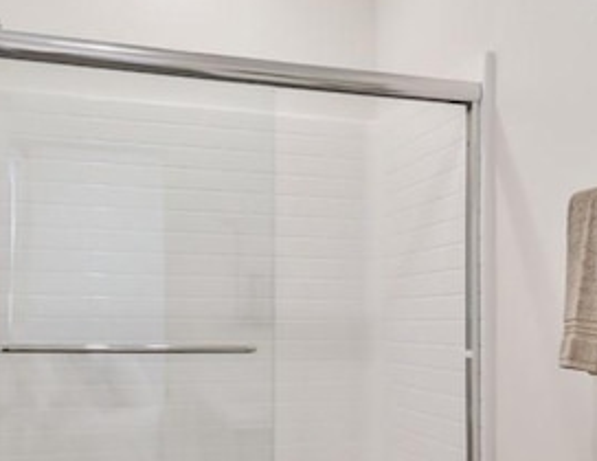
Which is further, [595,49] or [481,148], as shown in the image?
[481,148]

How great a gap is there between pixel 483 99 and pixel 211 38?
1.20 m

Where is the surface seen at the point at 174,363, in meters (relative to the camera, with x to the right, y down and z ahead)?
(-0.38, 0.42, 2.38)

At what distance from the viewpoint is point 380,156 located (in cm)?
283

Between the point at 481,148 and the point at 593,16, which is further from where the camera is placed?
the point at 481,148

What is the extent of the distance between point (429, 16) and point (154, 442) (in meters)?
1.68

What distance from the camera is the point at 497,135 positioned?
2.23 meters

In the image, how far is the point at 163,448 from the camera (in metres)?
2.36

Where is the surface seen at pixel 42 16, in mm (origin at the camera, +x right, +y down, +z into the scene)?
(-890, -740, 2837)

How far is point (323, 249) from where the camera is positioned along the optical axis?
2818 millimetres

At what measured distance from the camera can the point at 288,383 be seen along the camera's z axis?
262cm

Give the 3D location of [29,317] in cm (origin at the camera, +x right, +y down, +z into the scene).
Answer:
(-77, 25, 223)

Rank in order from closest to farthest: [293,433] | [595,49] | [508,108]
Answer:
1. [595,49]
2. [508,108]
3. [293,433]

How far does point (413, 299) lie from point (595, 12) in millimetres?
1113

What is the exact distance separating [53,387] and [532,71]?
5.32 feet

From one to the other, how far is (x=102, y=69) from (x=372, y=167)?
111 centimetres

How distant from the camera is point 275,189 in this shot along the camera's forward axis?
8.79 ft

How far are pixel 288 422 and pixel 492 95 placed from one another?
50.4 inches

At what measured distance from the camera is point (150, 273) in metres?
2.36

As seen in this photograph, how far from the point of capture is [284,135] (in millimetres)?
2688

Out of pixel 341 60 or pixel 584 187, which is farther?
pixel 341 60

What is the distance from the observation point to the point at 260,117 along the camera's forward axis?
251 cm

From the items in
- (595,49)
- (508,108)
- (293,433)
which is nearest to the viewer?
(595,49)
